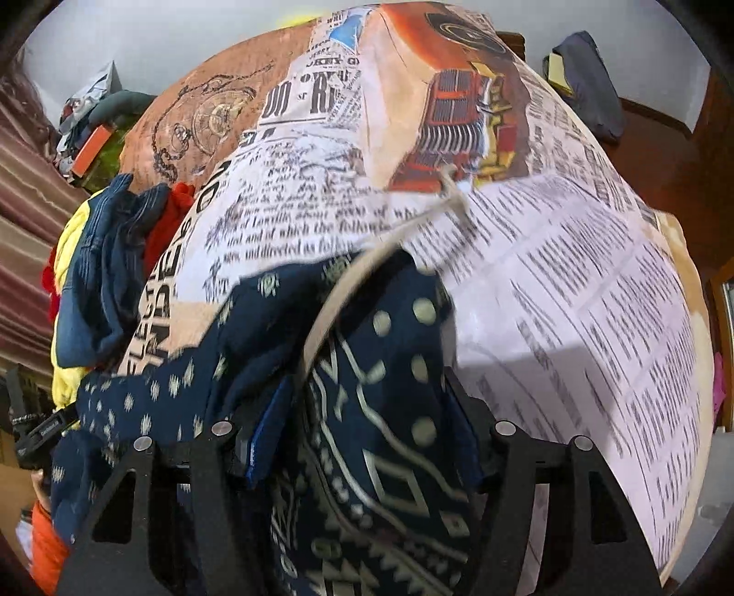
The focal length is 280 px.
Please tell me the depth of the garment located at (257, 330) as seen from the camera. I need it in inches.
roughly 3.6 inches
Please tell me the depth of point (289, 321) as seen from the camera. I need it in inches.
roughly 3.8 inches
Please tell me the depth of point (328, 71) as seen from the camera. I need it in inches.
roughly 9.7 inches
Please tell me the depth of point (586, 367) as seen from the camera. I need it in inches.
roughly 3.5 inches
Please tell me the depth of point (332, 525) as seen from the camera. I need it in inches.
roughly 3.0 inches
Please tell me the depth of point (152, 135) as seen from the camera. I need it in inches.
roughly 13.7 inches
